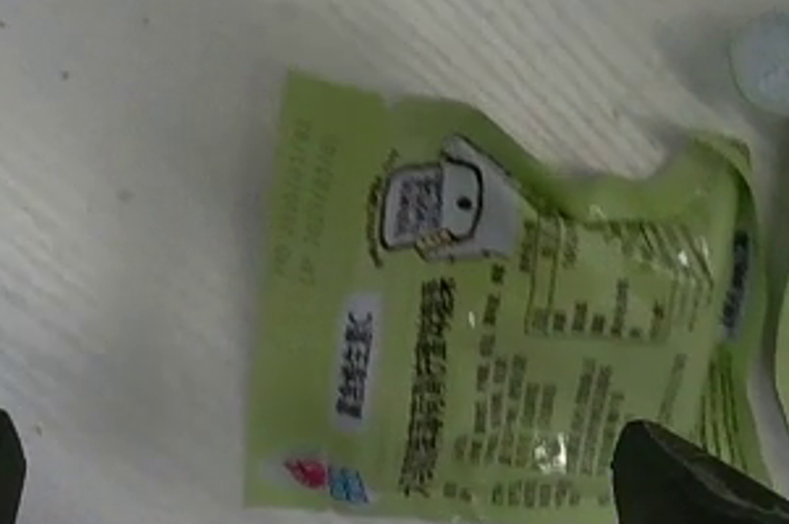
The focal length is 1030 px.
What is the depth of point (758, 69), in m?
0.175
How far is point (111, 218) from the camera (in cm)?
19.1
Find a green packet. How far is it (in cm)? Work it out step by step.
Location: (475, 310)
Edges: (267, 288), (758, 328)
Apparent size = √((758 - 267)² + (328 - 288)²) = 493 px
Physical size ≈ 9.0 cm
Depth = focal length · physical size / apparent size = 1030 · 9.0 / 493 = 18.8 cm
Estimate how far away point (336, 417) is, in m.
0.190
